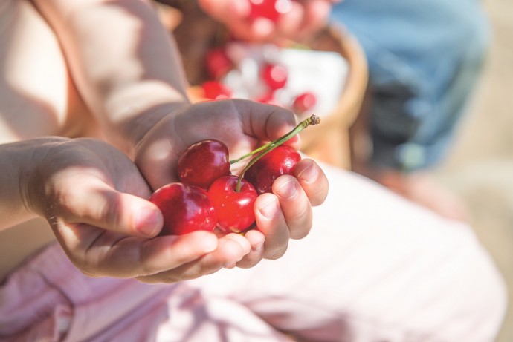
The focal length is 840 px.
To fit around the cherry in palm seen at (184, 209), the fingers should spread 2.4 cm.
Tip to tip, the cherry stem seen at (273, 145) measures about 3.9 cm.
